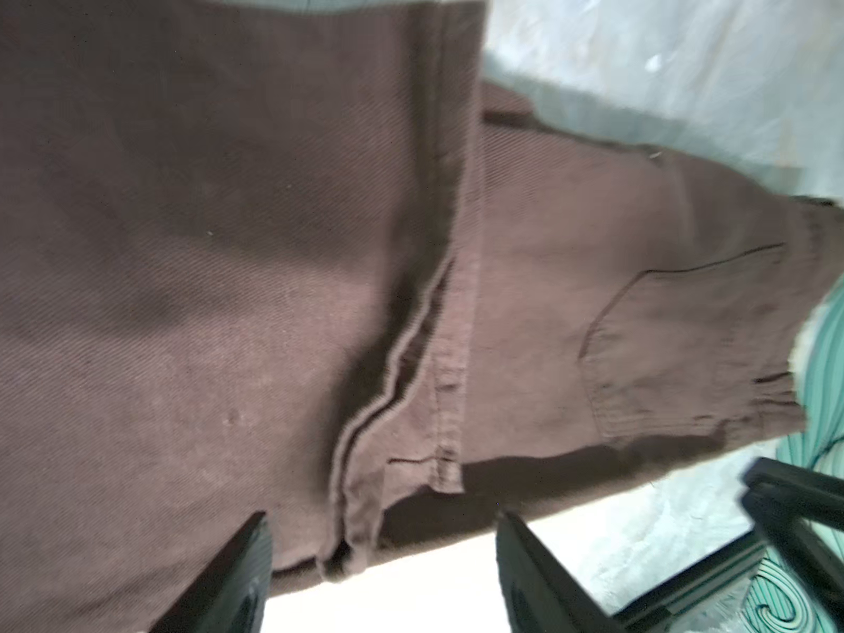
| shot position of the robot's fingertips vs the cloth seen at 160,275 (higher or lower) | lower |
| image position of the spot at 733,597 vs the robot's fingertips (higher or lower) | lower |
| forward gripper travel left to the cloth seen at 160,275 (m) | 0.064 |
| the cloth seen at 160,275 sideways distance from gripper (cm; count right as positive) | -8.1 |
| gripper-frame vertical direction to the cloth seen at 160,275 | up |
